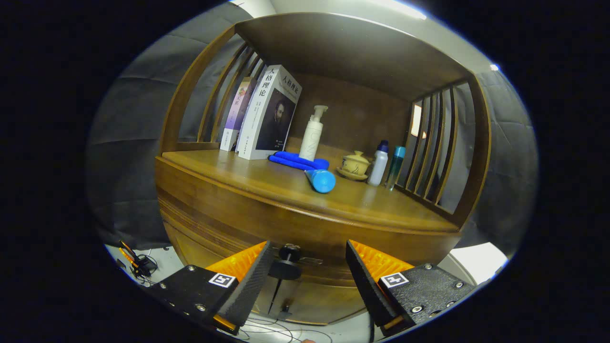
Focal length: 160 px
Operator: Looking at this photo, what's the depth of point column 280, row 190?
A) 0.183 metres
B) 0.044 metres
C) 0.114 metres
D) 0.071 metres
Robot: A
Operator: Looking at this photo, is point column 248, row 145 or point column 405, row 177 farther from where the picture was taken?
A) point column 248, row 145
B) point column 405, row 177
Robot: B
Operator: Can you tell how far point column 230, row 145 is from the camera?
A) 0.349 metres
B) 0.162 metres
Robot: A
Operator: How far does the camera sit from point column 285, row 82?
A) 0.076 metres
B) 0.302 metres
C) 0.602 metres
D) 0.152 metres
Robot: B
